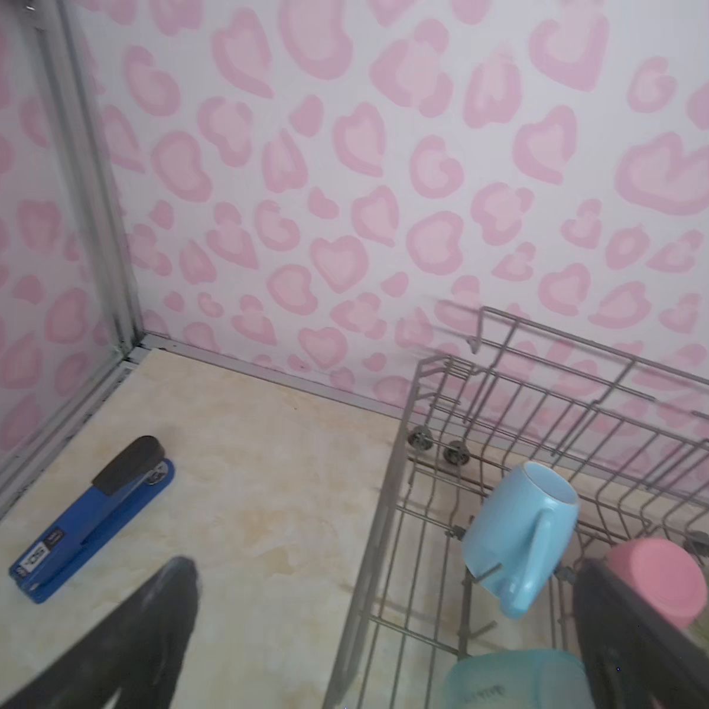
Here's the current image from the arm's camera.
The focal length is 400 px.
<question>Measure the sideways offset of the blue stapler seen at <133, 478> from the jaws. Answer in centimeters.</question>
<answer>left by 24</answer>
<question>How deep is the light-blue handled mug seen at <519, 535> relative to the fingertips, in the gripper's pointing direction, in centimeters? Digits only.</question>
<answer>18</answer>
<question>Do we move right or left to line up with the light-blue handled mug seen at <519, 535>?</question>
<answer>right</answer>
<question>How far in the gripper's pointing direction does the blue stapler lie beyond the fingertips, in centimeters? Digits only.</question>
<answer>24</answer>
